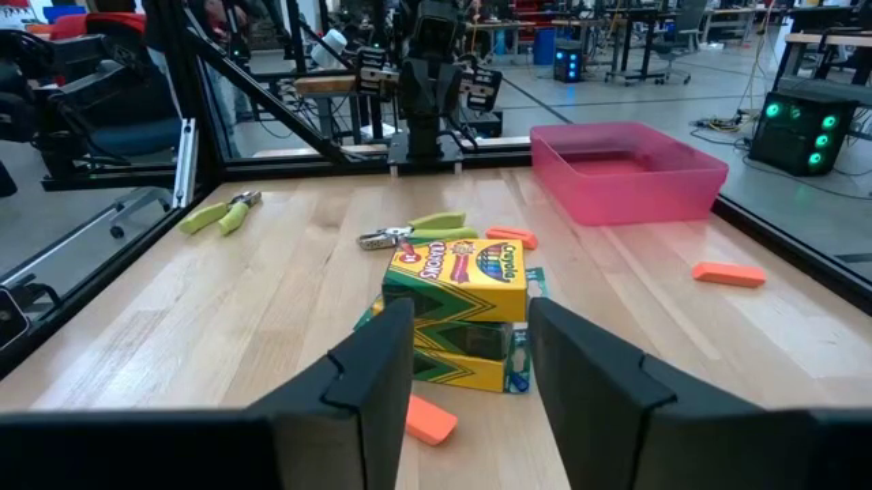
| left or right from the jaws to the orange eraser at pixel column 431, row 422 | left |
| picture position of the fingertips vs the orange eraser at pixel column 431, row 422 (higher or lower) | higher |
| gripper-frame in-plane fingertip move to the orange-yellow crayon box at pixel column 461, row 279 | right 0.007 metres, down 0.068 metres |
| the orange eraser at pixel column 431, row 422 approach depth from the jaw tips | 0.126 metres |
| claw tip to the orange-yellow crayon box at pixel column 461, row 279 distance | 0.178 metres |
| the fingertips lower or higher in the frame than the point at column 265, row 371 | higher |
